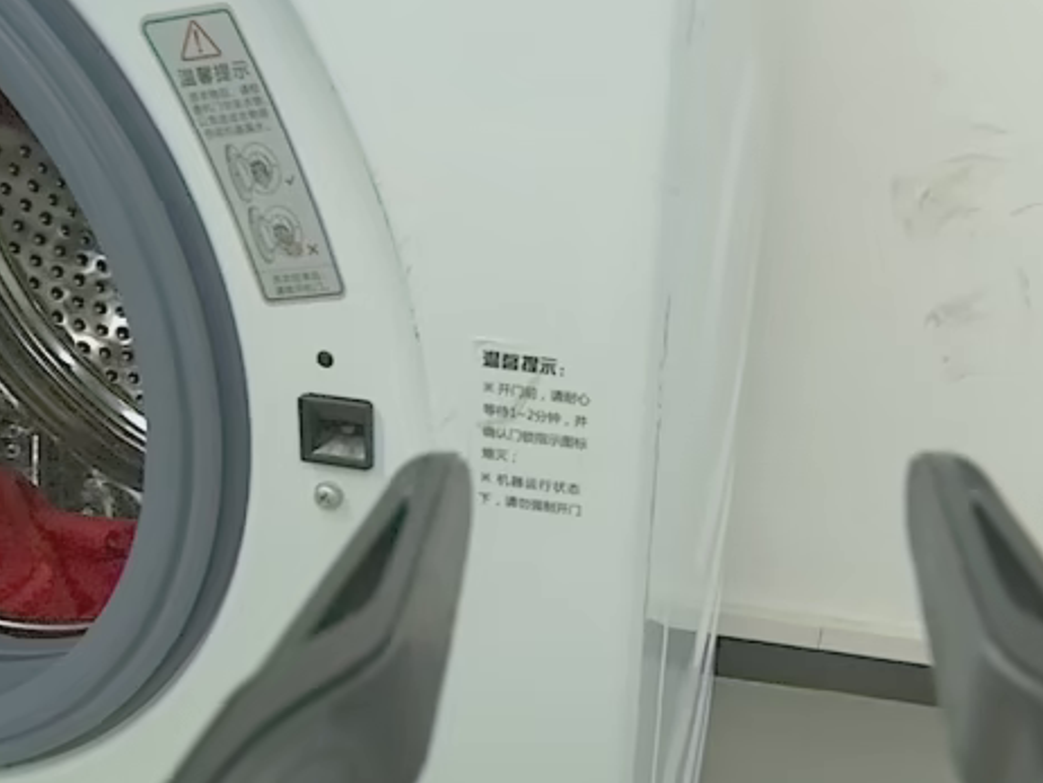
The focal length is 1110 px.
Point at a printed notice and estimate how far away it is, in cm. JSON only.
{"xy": [533, 465], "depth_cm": 31.1}
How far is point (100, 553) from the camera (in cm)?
62.3
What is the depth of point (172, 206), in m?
0.32
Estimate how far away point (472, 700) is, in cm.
34.5
